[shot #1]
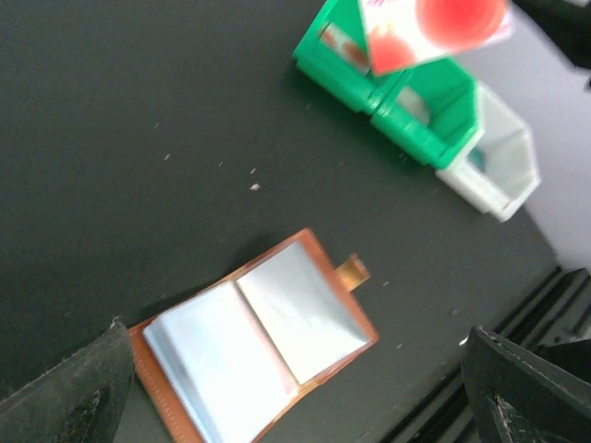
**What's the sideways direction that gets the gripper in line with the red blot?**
Right

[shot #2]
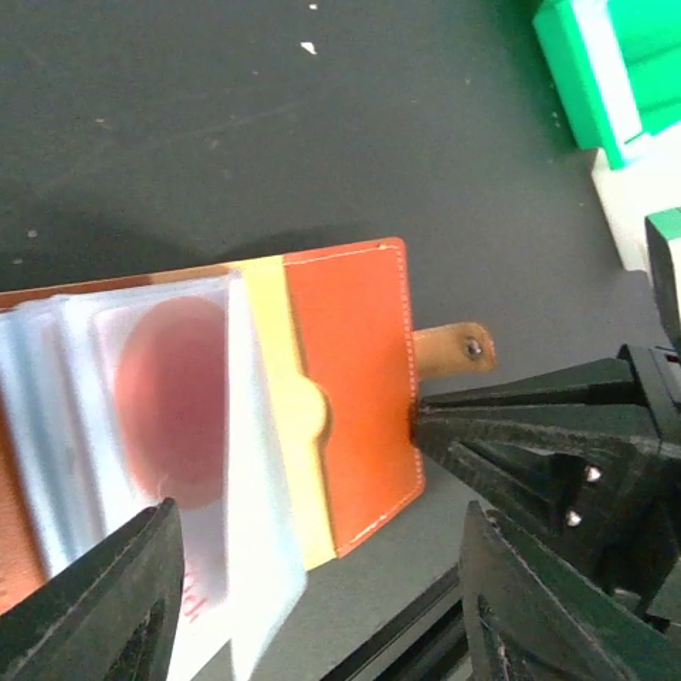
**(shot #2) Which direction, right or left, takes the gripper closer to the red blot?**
Left

